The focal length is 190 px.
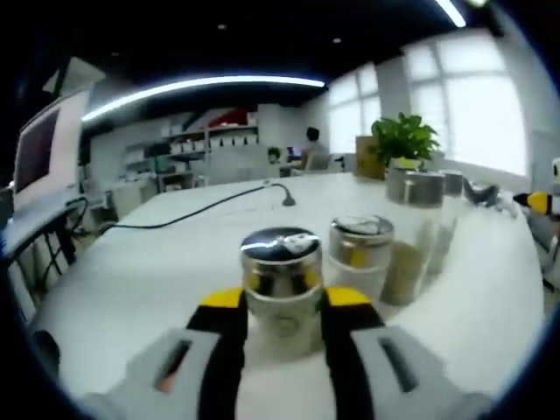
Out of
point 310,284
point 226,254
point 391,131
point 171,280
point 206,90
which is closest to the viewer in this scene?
point 310,284

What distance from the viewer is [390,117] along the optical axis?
7.481 ft

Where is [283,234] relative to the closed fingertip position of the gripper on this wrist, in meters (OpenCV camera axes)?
(0.001, -0.035, -0.023)

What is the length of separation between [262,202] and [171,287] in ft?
1.303

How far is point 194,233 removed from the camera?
331 mm

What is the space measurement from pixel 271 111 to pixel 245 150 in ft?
13.747

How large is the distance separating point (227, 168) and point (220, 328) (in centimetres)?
138.7

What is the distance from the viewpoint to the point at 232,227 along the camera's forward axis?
354 mm

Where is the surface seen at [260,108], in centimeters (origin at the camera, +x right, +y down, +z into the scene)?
(-72.2, -285.4, 469.2)

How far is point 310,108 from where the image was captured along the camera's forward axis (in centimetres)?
471.2

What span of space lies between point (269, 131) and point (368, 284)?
17.443ft

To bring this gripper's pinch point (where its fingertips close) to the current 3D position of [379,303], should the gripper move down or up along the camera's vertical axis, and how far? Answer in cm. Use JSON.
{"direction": "down", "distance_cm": 4.1}

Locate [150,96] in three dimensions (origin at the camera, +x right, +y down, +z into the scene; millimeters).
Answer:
(-3509, -2904, 3117)

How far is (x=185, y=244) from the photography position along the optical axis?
11.09 inches

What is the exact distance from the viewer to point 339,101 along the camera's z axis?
3422mm

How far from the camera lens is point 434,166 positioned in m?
0.918

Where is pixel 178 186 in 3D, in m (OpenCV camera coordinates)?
(-2.958, -0.583, 4.400)

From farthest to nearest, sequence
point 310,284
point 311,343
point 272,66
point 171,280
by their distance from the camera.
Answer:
point 272,66, point 171,280, point 311,343, point 310,284

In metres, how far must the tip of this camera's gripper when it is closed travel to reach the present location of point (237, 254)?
0.146

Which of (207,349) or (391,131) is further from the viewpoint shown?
(391,131)

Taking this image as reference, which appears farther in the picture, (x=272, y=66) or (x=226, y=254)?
(x=272, y=66)

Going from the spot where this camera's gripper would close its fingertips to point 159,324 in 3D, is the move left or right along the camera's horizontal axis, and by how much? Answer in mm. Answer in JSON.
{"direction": "left", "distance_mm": 116}

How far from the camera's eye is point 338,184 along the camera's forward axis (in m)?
0.810

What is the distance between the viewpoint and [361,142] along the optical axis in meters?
0.940

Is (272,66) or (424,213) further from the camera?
(272,66)

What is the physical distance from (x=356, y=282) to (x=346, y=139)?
12.934 feet

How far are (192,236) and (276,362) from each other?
286 millimetres
